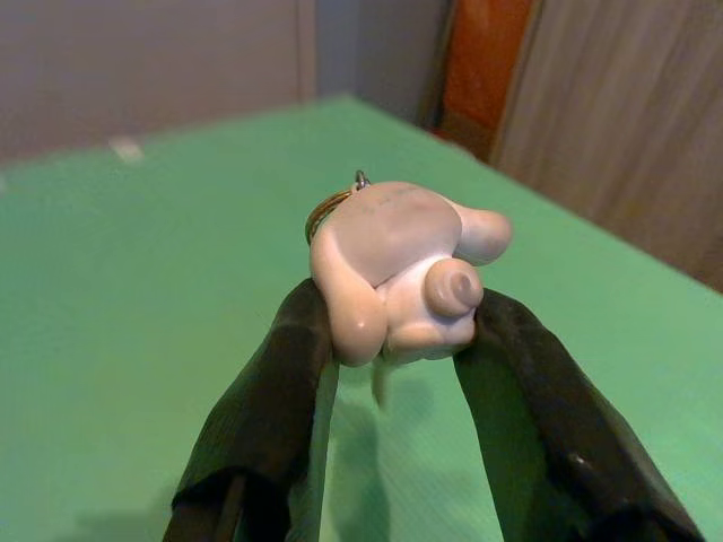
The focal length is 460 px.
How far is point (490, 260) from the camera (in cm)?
10.5
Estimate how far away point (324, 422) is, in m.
0.071
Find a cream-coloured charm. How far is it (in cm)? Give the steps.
Pixel: (395, 253)
Opposite edges: (368, 362), (427, 190)
Size in pixels = √((427 - 368)² + (362 - 190)²) = 182 px
True size ≈ 3.6 cm
Depth = focal length · true size / size in pixels = 460 · 3.6 / 182 = 9.1 cm
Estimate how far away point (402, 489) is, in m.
0.173
